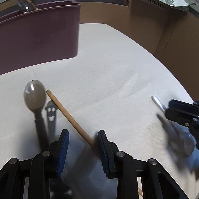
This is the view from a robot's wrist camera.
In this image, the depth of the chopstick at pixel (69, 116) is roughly 5.2 in.
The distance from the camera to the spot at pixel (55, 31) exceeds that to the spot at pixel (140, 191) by 1.7 in.
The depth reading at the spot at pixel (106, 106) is 5.9 in.
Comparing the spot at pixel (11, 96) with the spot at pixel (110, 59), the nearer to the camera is the spot at pixel (11, 96).
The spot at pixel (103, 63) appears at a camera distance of 7.9 in.
